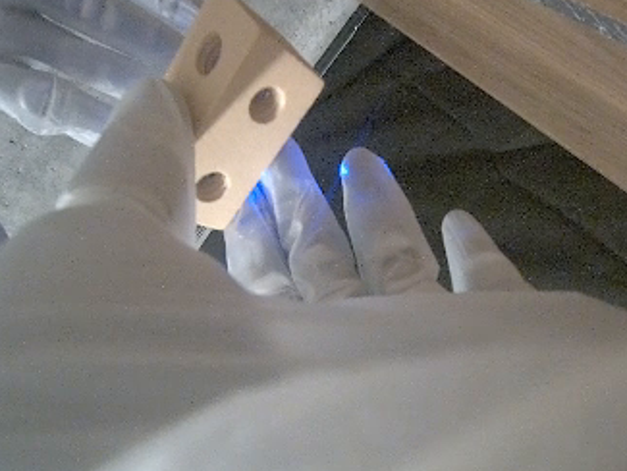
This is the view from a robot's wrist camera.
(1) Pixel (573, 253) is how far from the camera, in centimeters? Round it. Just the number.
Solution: 47
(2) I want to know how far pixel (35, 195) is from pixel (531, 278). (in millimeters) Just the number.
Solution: 755
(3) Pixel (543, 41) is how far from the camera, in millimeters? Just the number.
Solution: 332
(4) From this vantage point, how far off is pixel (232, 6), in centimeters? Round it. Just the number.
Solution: 12
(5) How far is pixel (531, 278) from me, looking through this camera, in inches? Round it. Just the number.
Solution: 19
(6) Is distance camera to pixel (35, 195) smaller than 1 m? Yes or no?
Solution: yes
